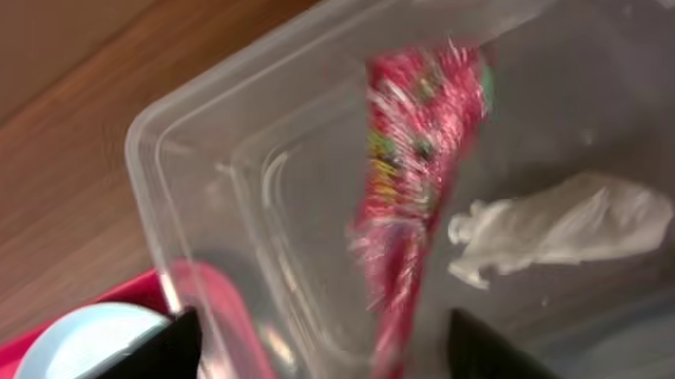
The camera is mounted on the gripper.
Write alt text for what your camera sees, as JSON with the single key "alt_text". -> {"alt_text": "Blurry close-up of a clear plastic container with a shiny red wrapper and a crumpled white item, and dark gripper fingers at the bottom edge."}
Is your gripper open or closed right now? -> Your gripper is open, with a wide gap between its two dark fingers.
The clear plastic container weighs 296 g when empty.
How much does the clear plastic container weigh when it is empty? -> 296 g
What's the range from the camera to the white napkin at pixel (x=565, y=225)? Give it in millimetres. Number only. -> 203
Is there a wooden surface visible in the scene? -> Yes, a brown wooden surface is visible.
